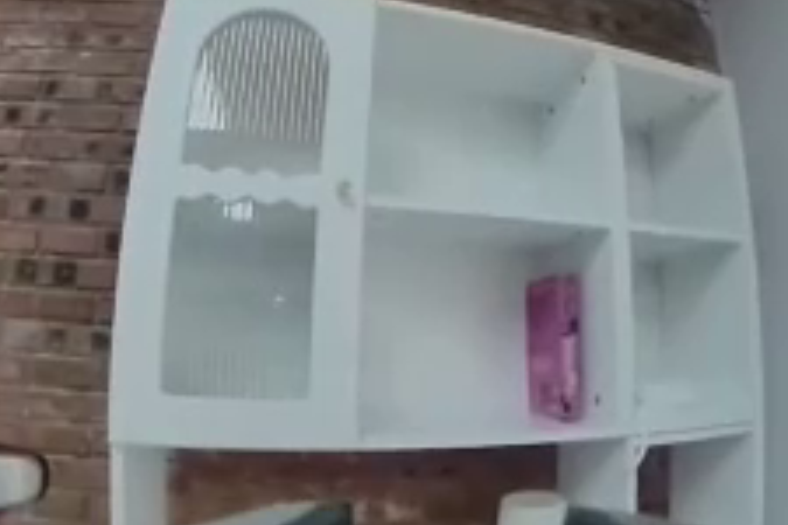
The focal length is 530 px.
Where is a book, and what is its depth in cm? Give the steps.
Position in the image: (555, 351)
Edges: (556, 274), (556, 421)
Size in the image = 421 - 274 = 147 px
Actual size ≈ 24.1 cm
Depth = focal length · actual size / size in the image = 530 · 24.1 / 147 = 86.9 cm
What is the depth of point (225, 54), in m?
0.646
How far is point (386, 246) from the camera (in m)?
0.924
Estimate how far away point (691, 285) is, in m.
0.999
